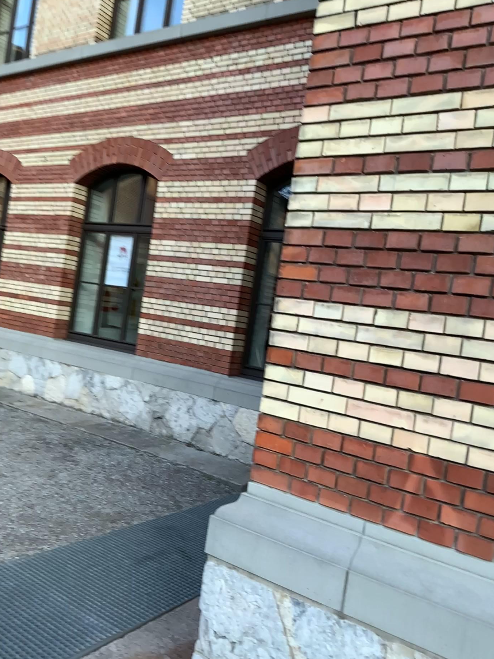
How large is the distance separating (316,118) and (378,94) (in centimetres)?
26

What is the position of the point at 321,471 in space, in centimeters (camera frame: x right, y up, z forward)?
(28, -54, 219)

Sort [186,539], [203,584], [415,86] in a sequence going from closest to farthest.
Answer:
[415,86] → [203,584] → [186,539]

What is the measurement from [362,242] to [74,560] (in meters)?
2.82

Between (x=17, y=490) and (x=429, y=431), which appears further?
(x=17, y=490)

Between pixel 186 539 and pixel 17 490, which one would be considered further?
pixel 17 490

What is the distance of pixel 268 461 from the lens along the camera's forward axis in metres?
2.33

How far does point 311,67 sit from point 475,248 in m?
1.02

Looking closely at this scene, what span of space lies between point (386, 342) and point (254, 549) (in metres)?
0.94

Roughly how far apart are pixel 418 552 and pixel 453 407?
51 cm

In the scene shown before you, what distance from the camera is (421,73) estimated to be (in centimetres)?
207

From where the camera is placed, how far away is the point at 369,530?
205cm

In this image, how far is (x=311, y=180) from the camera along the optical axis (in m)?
2.28

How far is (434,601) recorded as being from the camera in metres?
1.84

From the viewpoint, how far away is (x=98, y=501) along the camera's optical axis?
186 inches

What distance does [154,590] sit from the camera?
3.40 meters

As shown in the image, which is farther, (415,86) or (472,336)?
(415,86)

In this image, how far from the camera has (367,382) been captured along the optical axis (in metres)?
2.10

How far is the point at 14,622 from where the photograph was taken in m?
2.89

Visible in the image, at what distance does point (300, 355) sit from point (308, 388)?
0.13 meters

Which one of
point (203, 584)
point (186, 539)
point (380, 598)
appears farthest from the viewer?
point (186, 539)

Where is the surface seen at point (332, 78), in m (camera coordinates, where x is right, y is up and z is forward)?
(0.34, 1.00, 2.27)

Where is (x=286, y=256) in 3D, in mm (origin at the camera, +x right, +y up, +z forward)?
(159, 294, 2300)
